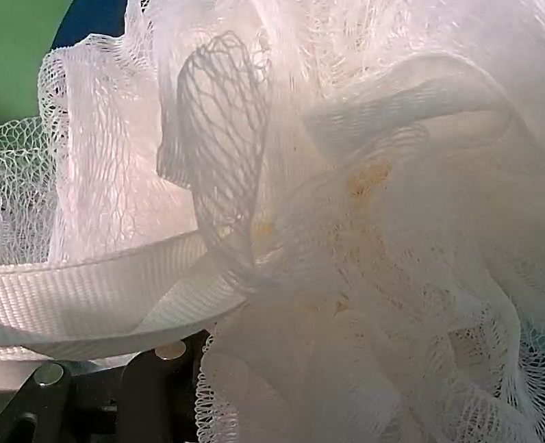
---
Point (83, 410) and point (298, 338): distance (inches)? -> The distance is about 1.6 inches.
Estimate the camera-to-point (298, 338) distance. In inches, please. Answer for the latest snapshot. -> About 2.6 inches from the camera.
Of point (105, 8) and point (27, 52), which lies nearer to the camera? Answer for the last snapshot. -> Going with point (27, 52).
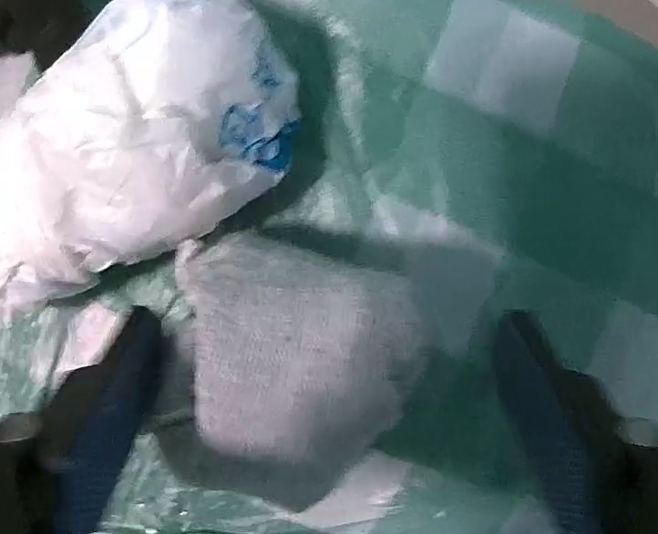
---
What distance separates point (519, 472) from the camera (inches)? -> Estimated at 5.5 inches.
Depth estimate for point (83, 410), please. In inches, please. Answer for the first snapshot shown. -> Close to 2.5 inches.
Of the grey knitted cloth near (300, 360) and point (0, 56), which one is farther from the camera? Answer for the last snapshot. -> I think point (0, 56).
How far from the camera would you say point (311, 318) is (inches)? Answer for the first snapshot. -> Point (311, 318) sits about 2.6 inches away.
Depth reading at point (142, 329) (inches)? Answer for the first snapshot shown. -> About 2.7 inches from the camera.
